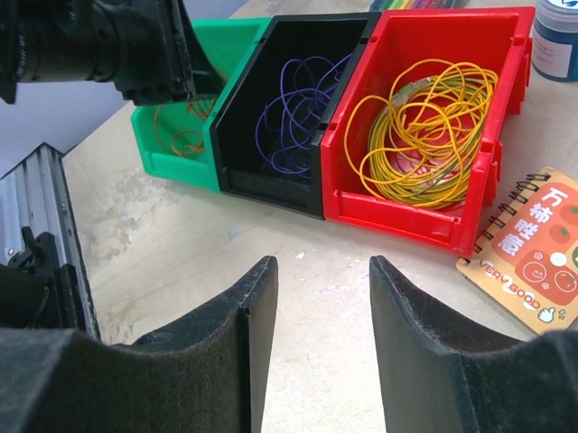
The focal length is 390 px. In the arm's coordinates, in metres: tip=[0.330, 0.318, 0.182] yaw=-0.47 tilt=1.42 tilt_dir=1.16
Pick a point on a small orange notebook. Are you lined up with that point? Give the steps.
Small orange notebook: pixel (563, 238)
Spot straight below the gripper: (413, 349)
Offset right in the picture ≈ 0.114 m
Offset up in the picture ≈ 0.062 m
Picture right, in the arm's axes = (cos(yaw), sin(yaw)) = (cos(-0.47), sin(-0.47)) = (0.892, -0.453)
Picture up, in the arm's axes = (-sin(yaw), cos(yaw)) = (0.453, 0.892)
Move = offset right * picture right + offset up * picture up = 0.114 * (0.892, -0.453) + 0.062 * (0.453, 0.892) = (0.130, 0.004) m
New position = tip + move = (0.330, 0.318) + (0.130, 0.004) = (0.460, 0.322) m
Length of the move = sqrt(0.130^2 + 0.004^2) = 0.130 m
Lined up (within 0.02 m)? 0.130 >= 0.02, so no
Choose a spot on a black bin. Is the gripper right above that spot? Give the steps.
Black bin: pixel (299, 44)
Spot straight below the gripper: (413, 349)
Offset right in the picture ≈ -0.070 m
Offset up in the picture ≈ 0.297 m
Picture right, in the arm's axes = (cos(yaw), sin(yaw)) = (cos(-0.47), sin(-0.47)) = (0.892, -0.453)
Picture up, in the arm's axes = (-sin(yaw), cos(yaw)) = (0.453, 0.892)
Move = offset right * picture right + offset up * picture up = -0.070 * (0.892, -0.453) + 0.297 * (0.453, 0.892) = (0.072, 0.297) m
New position = tip + move = (0.330, 0.318) + (0.072, 0.297) = (0.402, 0.615) m
Length of the move = sqrt(0.072^2 + 0.297^2) = 0.306 m
Lined up (within 0.02 m)? 0.306 >= 0.02, so no
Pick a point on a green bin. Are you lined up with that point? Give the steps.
Green bin: pixel (228, 36)
Spot straight below the gripper: (413, 349)
Offset right in the picture ≈ -0.152 m
Offset up in the picture ≈ 0.335 m
Picture right, in the arm's axes = (cos(yaw), sin(yaw)) = (cos(-0.47), sin(-0.47)) = (0.892, -0.453)
Picture up, in the arm's axes = (-sin(yaw), cos(yaw)) = (0.453, 0.892)
Move = offset right * picture right + offset up * picture up = -0.152 * (0.892, -0.453) + 0.335 * (0.453, 0.892) = (0.016, 0.368) m
New position = tip + move = (0.330, 0.318) + (0.016, 0.368) = (0.346, 0.686) m
Length of the move = sqrt(0.016^2 + 0.368^2) = 0.368 m
Lined up (within 0.02 m)? 0.368 >= 0.02, so no
